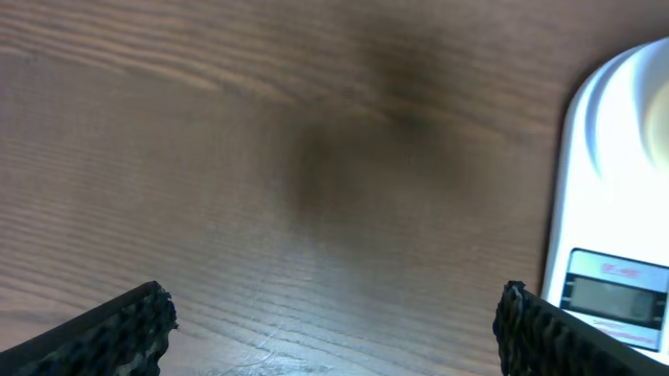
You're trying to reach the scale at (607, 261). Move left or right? Should be right.
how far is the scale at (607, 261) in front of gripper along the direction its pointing Approx. 11 centimeters.
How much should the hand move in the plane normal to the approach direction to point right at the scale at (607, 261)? Move 18 centimeters right and 7 centimeters down.
